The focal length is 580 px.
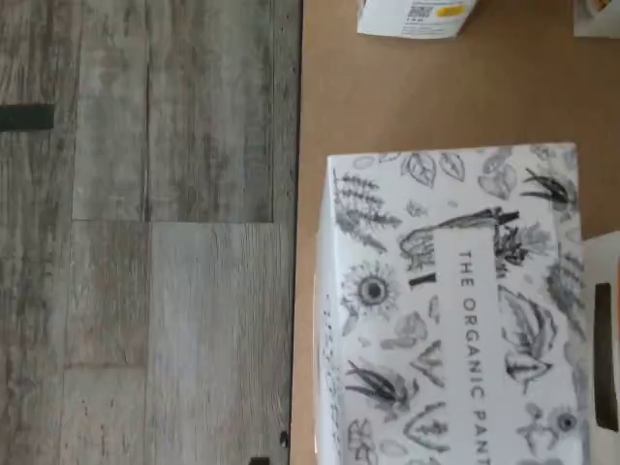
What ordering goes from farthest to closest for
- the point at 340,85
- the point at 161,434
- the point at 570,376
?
the point at 161,434 → the point at 340,85 → the point at 570,376

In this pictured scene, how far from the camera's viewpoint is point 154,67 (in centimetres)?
41.2

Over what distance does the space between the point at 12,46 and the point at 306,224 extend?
254 mm

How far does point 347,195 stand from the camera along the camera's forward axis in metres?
0.148

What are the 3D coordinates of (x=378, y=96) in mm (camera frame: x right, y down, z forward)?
(35, -85, 339)

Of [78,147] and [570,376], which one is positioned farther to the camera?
[78,147]

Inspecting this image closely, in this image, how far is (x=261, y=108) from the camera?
412 mm

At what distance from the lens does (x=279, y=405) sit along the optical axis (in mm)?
392

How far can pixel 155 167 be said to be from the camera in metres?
0.404

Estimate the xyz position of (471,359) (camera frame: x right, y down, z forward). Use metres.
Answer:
(0.036, 0.028, 0.139)

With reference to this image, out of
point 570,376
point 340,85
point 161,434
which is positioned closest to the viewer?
point 570,376

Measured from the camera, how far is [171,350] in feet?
1.286

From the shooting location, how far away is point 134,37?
1.356 feet

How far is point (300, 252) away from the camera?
33.0 cm

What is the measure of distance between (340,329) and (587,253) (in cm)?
21.1

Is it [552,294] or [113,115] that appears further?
[113,115]

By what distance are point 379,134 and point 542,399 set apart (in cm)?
22.3

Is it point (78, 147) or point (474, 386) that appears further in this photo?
point (78, 147)

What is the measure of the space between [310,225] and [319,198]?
16 mm

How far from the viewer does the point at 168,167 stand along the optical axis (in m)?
0.405

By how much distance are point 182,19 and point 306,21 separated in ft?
0.389

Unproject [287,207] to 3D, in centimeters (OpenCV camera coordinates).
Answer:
(-2.2, -2.5, 40.6)

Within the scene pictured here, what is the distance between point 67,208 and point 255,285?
0.137 m
